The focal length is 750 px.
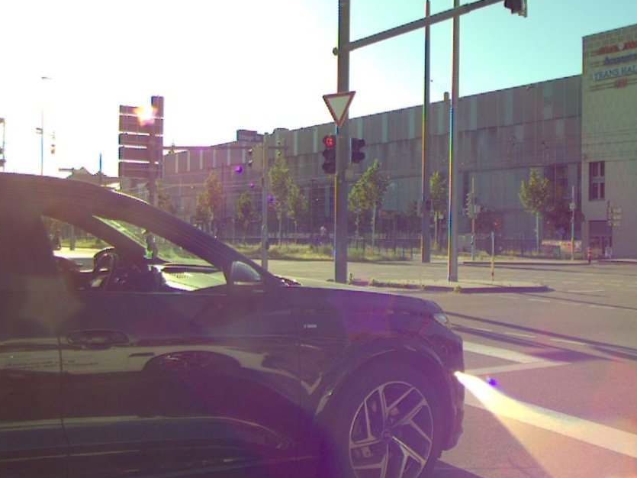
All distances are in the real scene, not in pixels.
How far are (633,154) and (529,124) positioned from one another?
1236 cm

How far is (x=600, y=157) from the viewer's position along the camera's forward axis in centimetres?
7238

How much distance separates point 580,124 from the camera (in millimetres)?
74102

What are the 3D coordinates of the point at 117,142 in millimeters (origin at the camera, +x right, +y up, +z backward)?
(-8728, 4038, -32319)

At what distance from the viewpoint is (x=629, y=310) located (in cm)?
1308

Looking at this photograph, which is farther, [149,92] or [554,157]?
[554,157]

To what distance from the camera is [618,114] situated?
233 feet

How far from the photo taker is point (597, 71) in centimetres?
7233

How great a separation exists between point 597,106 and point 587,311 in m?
65.3

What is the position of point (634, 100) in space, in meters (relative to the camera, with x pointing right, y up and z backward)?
(29.15, 12.32, -69.64)

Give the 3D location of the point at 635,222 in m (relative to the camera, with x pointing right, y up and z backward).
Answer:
(29.14, 1.48, -69.61)

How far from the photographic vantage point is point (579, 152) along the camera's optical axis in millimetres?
73905

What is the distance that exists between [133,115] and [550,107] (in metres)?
55.3

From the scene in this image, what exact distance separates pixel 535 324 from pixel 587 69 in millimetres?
68912

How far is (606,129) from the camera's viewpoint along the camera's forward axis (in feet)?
236

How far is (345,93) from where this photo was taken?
1614cm

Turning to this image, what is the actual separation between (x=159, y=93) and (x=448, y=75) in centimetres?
1716

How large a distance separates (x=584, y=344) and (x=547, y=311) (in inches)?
134

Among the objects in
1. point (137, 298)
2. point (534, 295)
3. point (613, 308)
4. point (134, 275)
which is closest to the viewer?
point (137, 298)

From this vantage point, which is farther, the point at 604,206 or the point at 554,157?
the point at 554,157

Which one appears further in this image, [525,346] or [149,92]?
[149,92]

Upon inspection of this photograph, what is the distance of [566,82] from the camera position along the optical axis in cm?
7566

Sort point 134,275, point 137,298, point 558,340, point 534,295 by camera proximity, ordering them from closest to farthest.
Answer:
1. point 137,298
2. point 134,275
3. point 558,340
4. point 534,295
